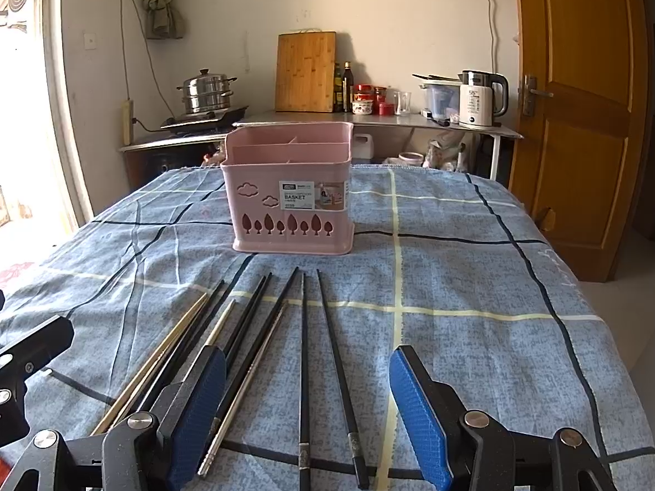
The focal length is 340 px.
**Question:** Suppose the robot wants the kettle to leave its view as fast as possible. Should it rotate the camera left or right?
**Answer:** left

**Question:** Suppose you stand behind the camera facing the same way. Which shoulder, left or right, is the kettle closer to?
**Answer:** right

